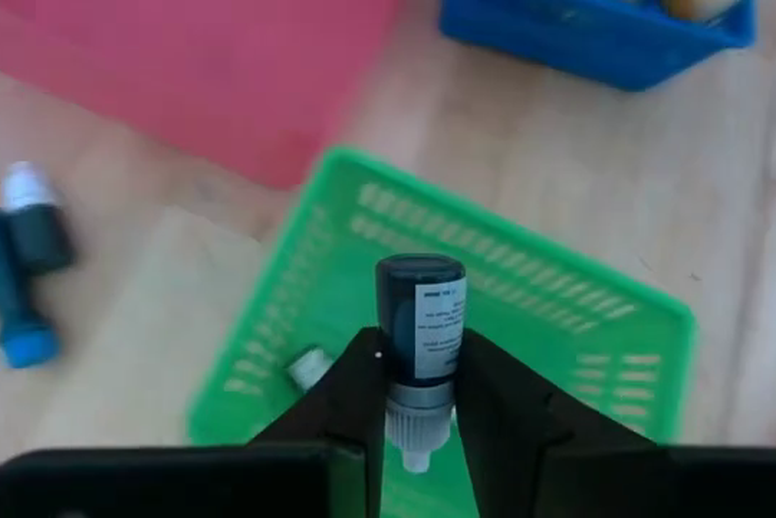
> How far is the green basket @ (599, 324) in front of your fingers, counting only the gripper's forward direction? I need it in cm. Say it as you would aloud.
Eight centimetres.
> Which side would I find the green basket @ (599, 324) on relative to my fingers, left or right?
Right.
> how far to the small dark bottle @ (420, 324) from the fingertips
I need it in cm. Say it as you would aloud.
Two centimetres.
